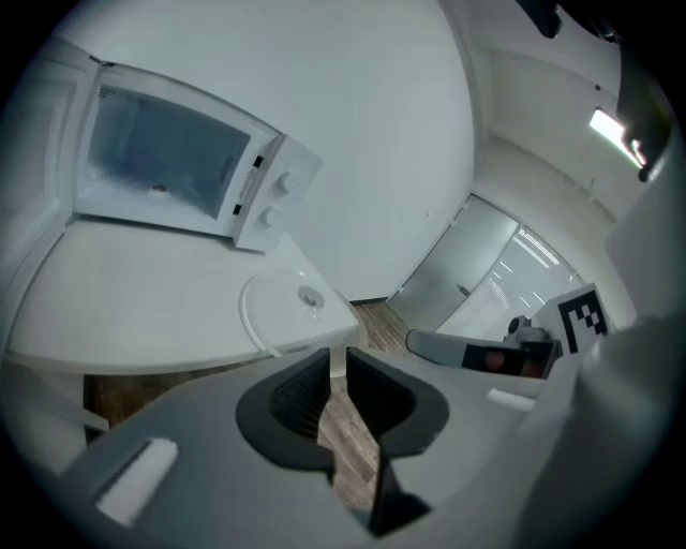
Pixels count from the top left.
> At what distance from the camera does the spot at (304,157) appear?
[A] 6.6 inches
[B] 10.2 inches
[B]
> At what distance from the camera does the spot at (345,186) appear?
[A] 8.0 inches
[B] 31.3 inches
[C] 15.8 inches
[D] 61.9 inches
[B]
> At what distance from the camera does the spot at (402,138) appear?
[A] 7.3 inches
[B] 3.6 inches
[C] 30.3 inches
[D] 14.9 inches
[C]
> At what distance from the camera does the spot at (276,346) appear?
[A] 12.3 inches
[B] 7.9 inches
[B]
> At what distance from the camera does the spot at (423,243) appear?
[A] 39.9 inches
[B] 20.1 inches
[C] 79.4 inches
[C]
> At what distance from the camera does the spot at (415,141) appear?
[A] 17.1 inches
[B] 32.7 inches
[B]
